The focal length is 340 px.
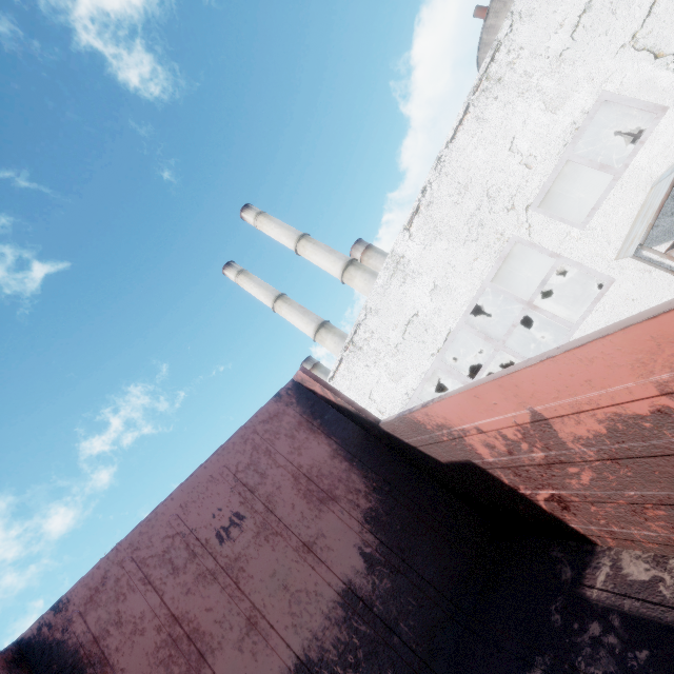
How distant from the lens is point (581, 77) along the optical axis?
24.9 feet

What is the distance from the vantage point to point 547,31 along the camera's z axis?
7.77 meters

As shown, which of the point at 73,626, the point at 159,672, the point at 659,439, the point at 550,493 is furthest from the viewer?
the point at 73,626

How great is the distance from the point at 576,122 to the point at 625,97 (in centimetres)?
91

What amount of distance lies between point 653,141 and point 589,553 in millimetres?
9019

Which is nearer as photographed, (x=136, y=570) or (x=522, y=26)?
(x=136, y=570)

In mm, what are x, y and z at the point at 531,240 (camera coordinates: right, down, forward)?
(4892, -2426, 8484)

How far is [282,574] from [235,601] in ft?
1.30

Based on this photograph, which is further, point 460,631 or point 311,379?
point 311,379

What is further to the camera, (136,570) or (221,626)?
(136,570)

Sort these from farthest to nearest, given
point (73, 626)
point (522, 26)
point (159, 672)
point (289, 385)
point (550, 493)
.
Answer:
point (522, 26)
point (289, 385)
point (73, 626)
point (159, 672)
point (550, 493)

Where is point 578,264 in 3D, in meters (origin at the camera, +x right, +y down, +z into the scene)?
(5.82, -1.74, 8.12)

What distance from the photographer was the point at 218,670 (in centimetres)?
240

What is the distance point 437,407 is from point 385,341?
836 cm

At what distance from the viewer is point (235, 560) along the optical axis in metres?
2.82

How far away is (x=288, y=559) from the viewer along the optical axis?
9.26 ft

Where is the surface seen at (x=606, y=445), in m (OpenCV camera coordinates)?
(1.36, 0.55, 1.70)

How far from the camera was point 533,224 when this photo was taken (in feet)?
27.6

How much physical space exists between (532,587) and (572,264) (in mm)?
8057

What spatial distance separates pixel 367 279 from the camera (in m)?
31.2

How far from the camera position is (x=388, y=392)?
10961mm

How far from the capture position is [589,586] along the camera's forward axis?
207 centimetres

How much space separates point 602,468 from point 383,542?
184 centimetres
